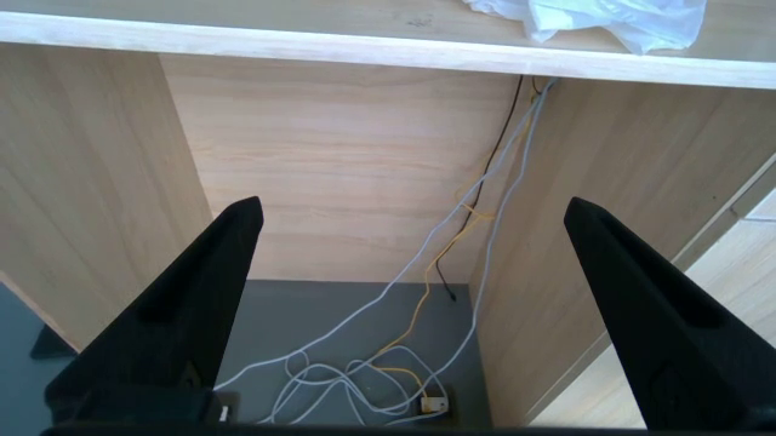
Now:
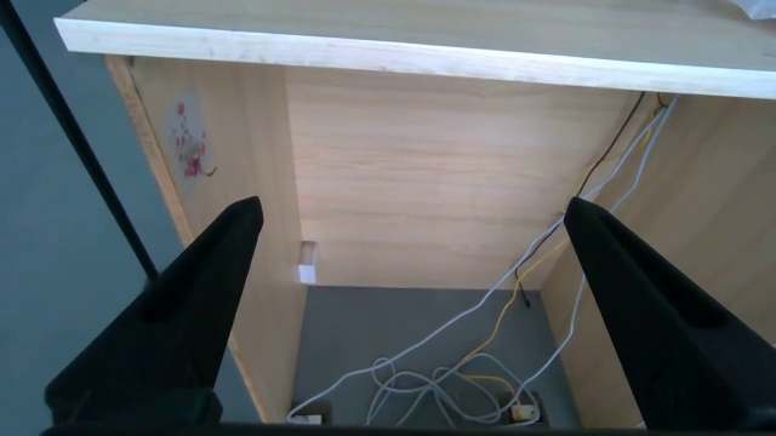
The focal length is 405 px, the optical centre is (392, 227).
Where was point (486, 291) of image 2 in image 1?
[414, 285]
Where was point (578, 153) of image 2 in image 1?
[472, 143]
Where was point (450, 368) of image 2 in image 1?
[364, 361]
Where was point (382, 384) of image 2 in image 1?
[293, 376]
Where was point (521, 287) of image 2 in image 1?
[444, 280]
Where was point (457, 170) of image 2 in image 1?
[354, 160]
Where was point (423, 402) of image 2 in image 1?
[332, 394]
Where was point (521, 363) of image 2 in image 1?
[438, 357]
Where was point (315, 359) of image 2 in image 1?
[232, 348]
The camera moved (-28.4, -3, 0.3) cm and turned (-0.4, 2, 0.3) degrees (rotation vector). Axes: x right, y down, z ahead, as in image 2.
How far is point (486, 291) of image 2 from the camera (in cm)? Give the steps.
Match in image 1: (414, 285)
Lens distortion: small
With the camera's turn undone = (414, 285) rotated by (0.4, -2, -0.3) degrees = (400, 282)
Parallax in x = 400 - 486 = -86 px
Pixels from centre = 400 - 392 = 8 px
Depth = (focal length * move right - pixels from centre * move ahead) / parallax = (405 * (-28.4) - 8 * 0.3) / (-86) = (-11502 - 2.4) / (-86) = -11504.4 / (-86) = 133.8 cm
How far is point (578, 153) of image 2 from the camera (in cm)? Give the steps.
Match in image 1: (472, 143)
Lens distortion: small
With the camera's turn undone = (472, 143) rotated by (0.4, -2, -0.3) degrees = (457, 140)
Parallax in x = 457 - 578 = -121 px
Pixels from centre = 457 - 392 = 65 px
Depth = (focal length * move right - pixels from centre * move ahead) / parallax = (405 * (-28.4) - 65 * 0.3) / (-121) = (-11502 - 19.5) / (-121) = -11521.5 / (-121) = 95.2 cm
